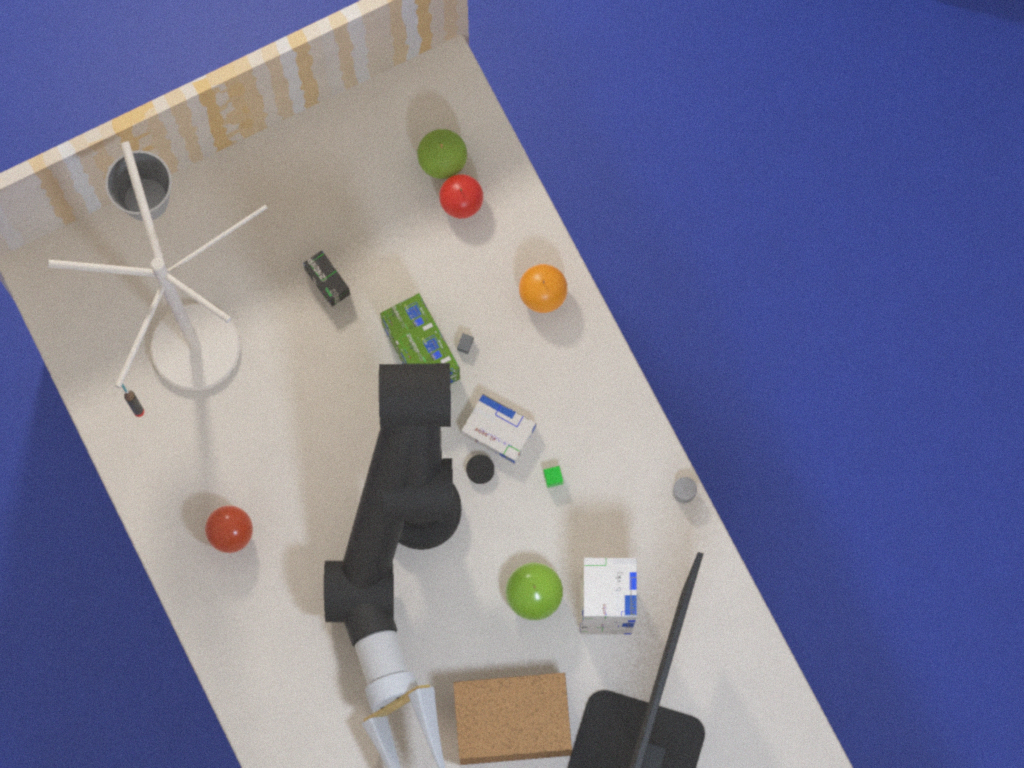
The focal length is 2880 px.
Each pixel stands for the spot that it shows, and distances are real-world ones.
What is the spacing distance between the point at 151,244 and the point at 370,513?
1.546ft

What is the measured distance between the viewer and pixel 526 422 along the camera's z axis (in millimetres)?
4050

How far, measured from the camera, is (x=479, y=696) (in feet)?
12.78

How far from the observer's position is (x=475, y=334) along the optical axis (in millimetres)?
4104

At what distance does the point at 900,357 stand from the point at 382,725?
1.24 m

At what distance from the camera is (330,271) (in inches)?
160.75

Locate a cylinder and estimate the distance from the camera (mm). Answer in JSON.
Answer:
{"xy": [684, 490], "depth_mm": 4027}

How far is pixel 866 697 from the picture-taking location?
460.1cm

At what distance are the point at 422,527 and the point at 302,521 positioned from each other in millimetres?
179

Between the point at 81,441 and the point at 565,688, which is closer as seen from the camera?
the point at 565,688

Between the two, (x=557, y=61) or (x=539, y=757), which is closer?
(x=539, y=757)

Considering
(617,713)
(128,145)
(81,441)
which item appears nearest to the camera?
(128,145)

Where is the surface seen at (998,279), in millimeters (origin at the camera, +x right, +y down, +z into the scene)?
(803, -173, 4750)

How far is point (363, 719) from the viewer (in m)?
3.94

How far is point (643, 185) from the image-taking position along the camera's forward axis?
4.78m

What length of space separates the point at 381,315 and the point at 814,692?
3.469 ft

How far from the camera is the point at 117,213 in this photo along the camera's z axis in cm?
414.2

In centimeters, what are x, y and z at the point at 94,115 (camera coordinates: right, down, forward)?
(-69.8, -44.9, 480.7)
